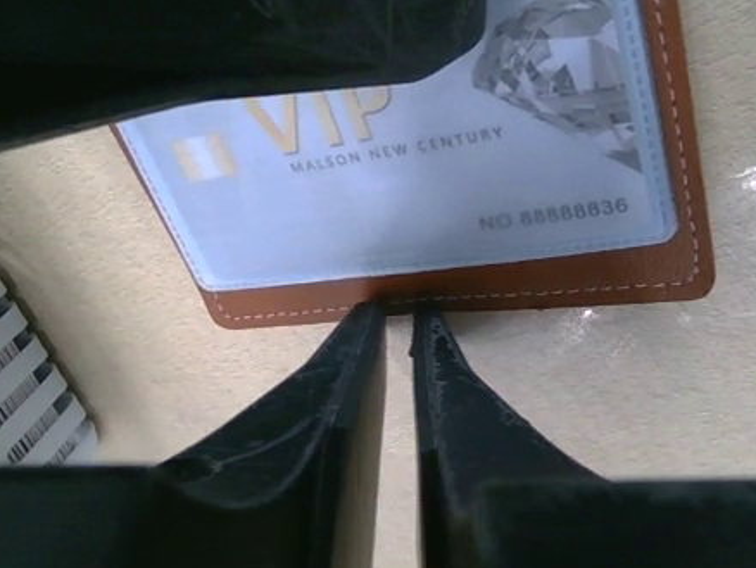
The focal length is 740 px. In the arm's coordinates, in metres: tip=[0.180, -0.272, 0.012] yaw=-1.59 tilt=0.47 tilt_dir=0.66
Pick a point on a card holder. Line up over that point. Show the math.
Card holder: pixel (472, 285)
Spot straight below the gripper: (404, 309)
Gap right in the picture: about 0.016 m
Gap up in the picture: about 0.011 m
Picture right, in the arm's axes = (cos(yaw), sin(yaw)) = (cos(-1.59), sin(-1.59)) = (-0.019, -1.000)
Picture up, in the arm's axes = (-sin(yaw), cos(yaw)) = (1.000, -0.019)
Move = gap right * picture right + gap up * picture up = 0.016 * (-0.019, -1.000) + 0.011 * (1.000, -0.019) = (0.011, -0.016) m
Target = tip + move = (0.180, -0.272) + (0.011, -0.016) = (0.191, -0.288) m
Length of the move = sqrt(0.011^2 + (-0.016)^2) = 0.019 m
Lined up to begin with (within 0.02 m)? 0.019 < 0.02, so yes
